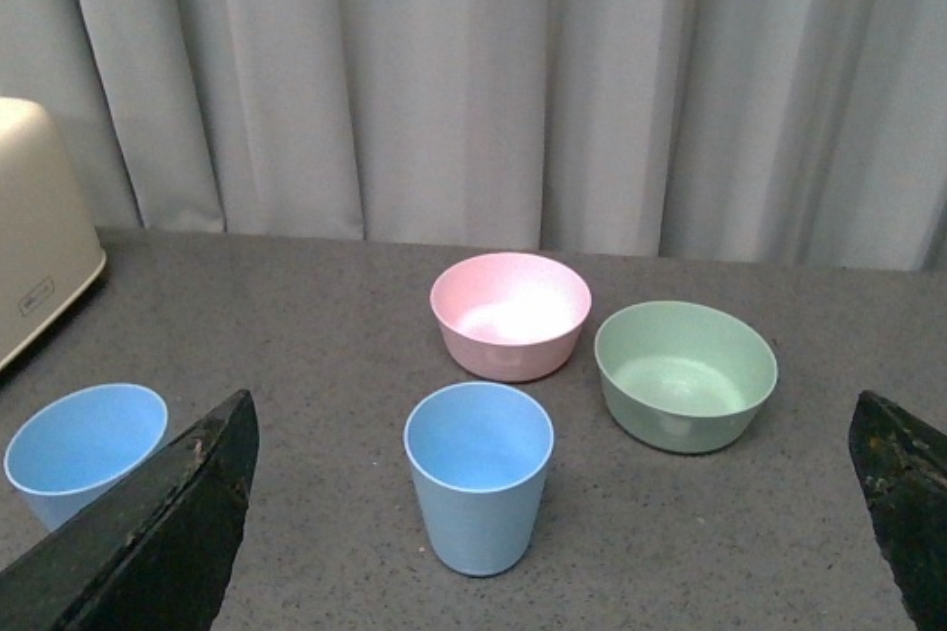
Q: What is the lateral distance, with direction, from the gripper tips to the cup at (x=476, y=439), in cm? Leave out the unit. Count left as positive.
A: 1.1
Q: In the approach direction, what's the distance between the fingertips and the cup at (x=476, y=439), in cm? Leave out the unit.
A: 22.7
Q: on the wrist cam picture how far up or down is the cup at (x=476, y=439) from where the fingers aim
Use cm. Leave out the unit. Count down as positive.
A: 23.2
